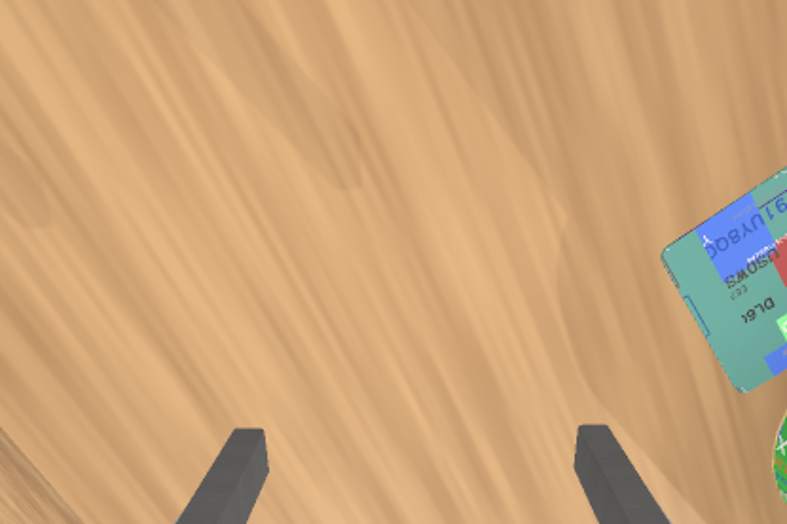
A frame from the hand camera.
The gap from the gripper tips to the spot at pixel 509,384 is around 38 mm.
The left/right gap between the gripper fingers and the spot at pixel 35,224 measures 94 mm left.
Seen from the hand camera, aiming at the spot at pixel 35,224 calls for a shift up.
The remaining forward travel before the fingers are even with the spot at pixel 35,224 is 23 mm.
